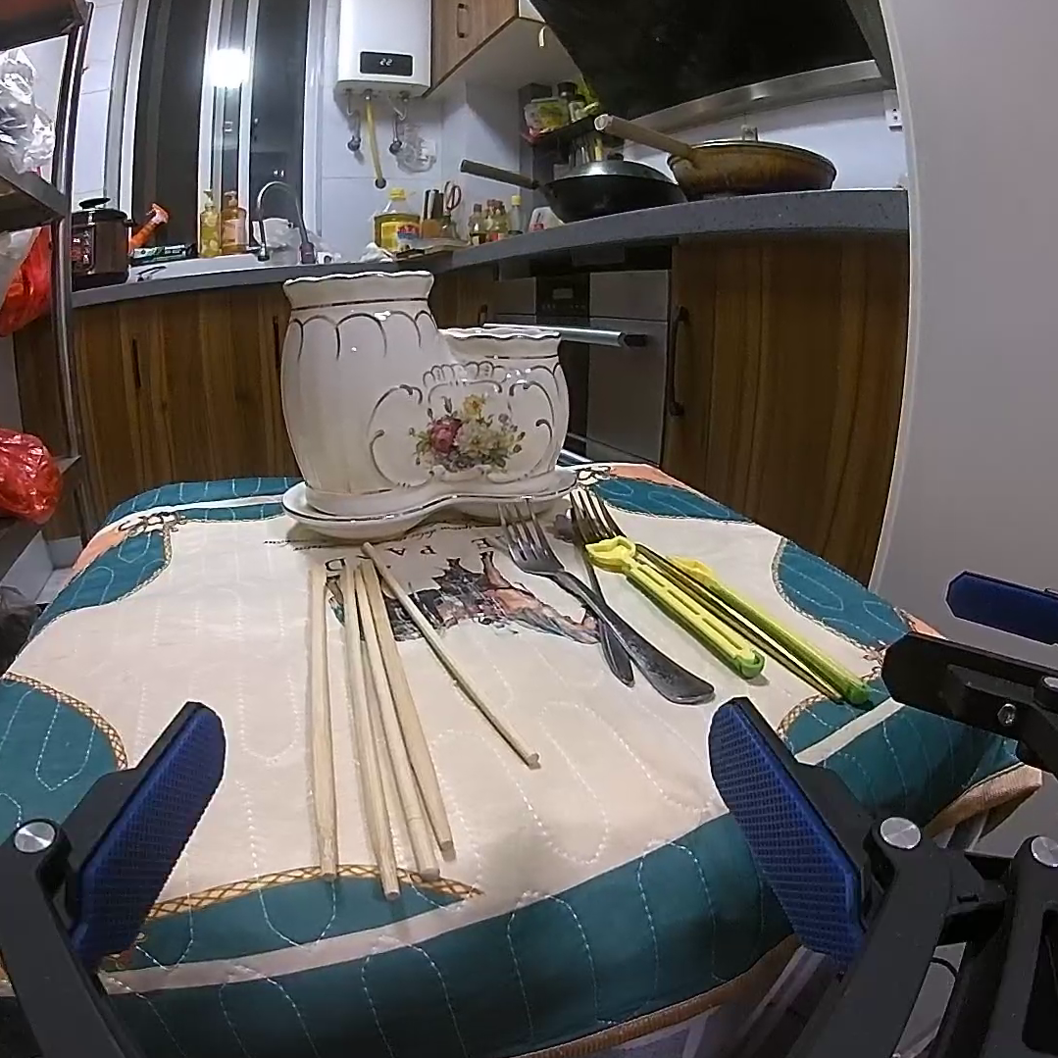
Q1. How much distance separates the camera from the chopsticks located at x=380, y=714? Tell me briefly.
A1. Around 0.197 m.

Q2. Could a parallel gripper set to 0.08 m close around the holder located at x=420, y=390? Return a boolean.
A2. false

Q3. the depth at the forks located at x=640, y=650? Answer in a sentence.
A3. The forks located at x=640, y=650 sit about 0.231 m away.

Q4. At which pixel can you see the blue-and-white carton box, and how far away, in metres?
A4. The camera can't see the blue-and-white carton box from here.

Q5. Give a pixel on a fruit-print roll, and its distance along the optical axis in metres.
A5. I don't see the fruit-print roll anywhere in the frame.

